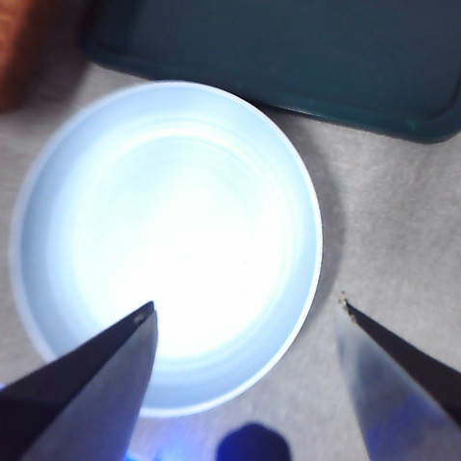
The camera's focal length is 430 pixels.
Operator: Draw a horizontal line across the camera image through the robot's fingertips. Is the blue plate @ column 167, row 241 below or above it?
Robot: above
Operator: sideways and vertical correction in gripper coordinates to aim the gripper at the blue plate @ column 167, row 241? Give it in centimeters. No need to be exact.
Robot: left by 5, down by 4
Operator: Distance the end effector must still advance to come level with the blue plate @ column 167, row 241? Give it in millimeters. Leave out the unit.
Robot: 144
